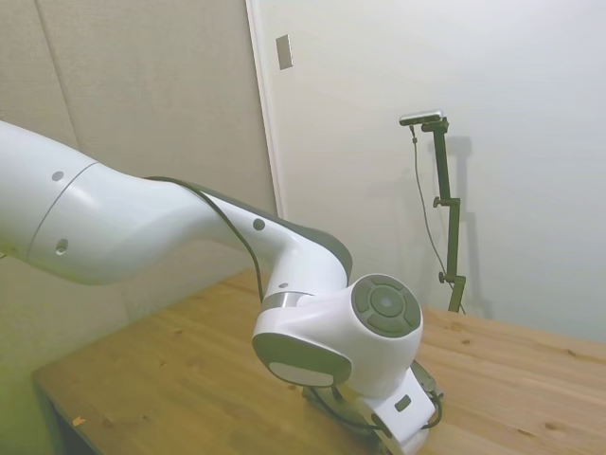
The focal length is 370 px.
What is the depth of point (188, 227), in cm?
38.0
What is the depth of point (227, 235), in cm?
43.3
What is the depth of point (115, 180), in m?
0.333
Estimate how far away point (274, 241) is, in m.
0.442
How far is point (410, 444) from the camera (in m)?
0.435
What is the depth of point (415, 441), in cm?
43.8
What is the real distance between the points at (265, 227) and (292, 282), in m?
0.073
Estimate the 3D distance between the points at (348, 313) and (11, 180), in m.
0.301
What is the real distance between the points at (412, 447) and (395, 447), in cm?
3.6
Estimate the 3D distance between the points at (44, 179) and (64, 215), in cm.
3.3
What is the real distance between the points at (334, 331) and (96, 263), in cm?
22.2
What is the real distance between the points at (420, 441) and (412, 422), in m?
0.044
